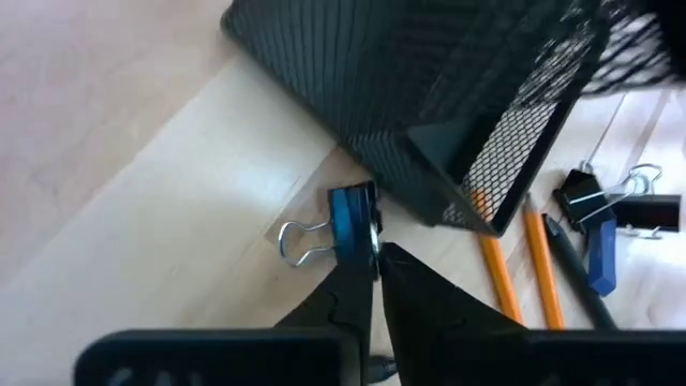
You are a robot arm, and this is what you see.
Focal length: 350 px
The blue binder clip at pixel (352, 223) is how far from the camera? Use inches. About 4.8 inches.
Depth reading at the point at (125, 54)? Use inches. About 3.7 inches.
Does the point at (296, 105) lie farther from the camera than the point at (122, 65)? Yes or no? Yes.
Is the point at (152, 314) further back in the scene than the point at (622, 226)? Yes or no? No.
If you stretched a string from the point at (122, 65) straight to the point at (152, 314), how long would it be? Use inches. About 2.8 inches.
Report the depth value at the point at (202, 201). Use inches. About 4.2 inches.
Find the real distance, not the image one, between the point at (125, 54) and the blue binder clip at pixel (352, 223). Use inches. About 3.3 inches.
